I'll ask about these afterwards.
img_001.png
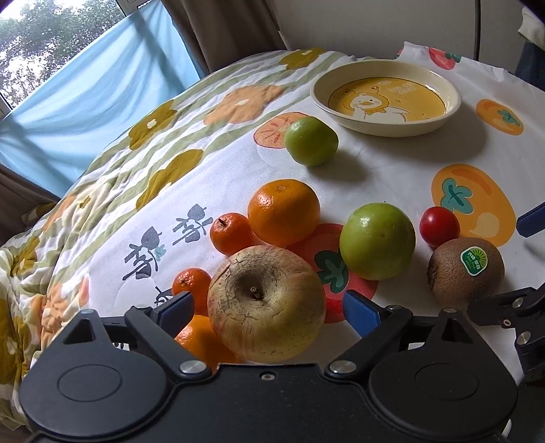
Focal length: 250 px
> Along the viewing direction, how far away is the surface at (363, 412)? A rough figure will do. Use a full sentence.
In camera coordinates, the surface at (363, 412) has a depth of 0.04 m.
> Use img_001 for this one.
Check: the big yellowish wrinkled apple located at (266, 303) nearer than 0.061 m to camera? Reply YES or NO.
NO.
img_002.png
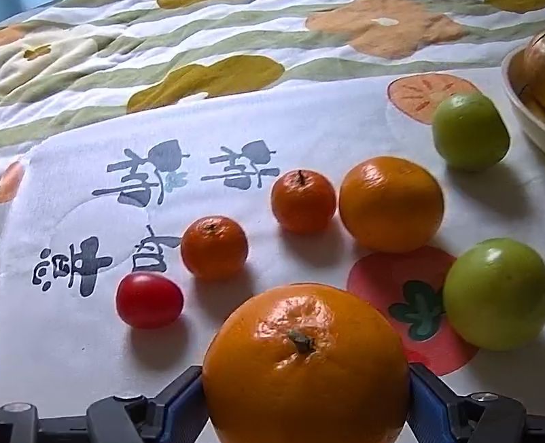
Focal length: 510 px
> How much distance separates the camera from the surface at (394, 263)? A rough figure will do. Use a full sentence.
Looking through the camera, the surface at (394, 263) is about 0.28 m away.
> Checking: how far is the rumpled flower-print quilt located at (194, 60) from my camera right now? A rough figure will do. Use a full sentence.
In this image, the depth of the rumpled flower-print quilt located at (194, 60) is roughly 0.84 m.
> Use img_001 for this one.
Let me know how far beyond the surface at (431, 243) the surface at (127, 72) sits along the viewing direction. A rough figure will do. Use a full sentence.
The additional distance from the camera to the surface at (127, 72), beyond the surface at (431, 243), is 0.90 m.
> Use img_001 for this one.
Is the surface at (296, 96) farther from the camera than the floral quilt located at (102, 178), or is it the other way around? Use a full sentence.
Of the surface at (296, 96) and the floral quilt located at (102, 178), the one sitting further away is the floral quilt located at (102, 178).
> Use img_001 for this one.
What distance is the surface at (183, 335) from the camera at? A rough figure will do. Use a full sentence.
Judging by eye, the surface at (183, 335) is 0.15 m from the camera.
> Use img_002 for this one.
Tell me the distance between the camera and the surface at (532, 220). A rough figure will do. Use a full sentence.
The photo places the surface at (532, 220) at a depth of 0.29 m.
